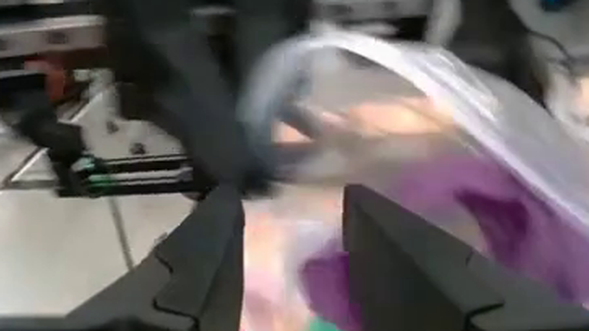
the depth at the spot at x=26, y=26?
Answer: 164 millimeters.
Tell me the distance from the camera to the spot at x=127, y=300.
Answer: 60 millimeters.
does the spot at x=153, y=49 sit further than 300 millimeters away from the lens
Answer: Nope.
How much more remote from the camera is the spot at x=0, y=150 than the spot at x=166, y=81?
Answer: 2732 millimeters.
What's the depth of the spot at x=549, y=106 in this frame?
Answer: 554 millimeters.
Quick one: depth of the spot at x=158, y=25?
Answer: 152 millimeters.
